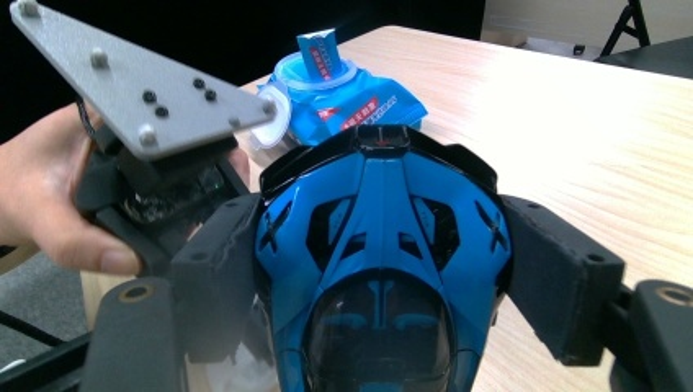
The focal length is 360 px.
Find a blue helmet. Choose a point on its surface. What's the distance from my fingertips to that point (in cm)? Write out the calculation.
Where the fingertips would meet: at (374, 216), depth: about 11.2 cm
Blue helmet: at (383, 250), depth: about 7.3 cm
Ahead = object depth - fingertip depth = 7.3 - 11.2 = -3.9 cm
Right of the fingertips: about -0.1 cm
Down from the fingertips: about 0.5 cm
Distance = sqrt(ahead^2 + right^2 + down^2) = sqrt((-3.9)^2 + (-0.1)^2 + 0.5^2) = 3.9 cm
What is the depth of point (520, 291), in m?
0.081
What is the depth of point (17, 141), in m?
0.166
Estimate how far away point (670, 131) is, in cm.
31.9
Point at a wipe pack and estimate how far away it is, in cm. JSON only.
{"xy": [327, 93], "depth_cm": 34.5}
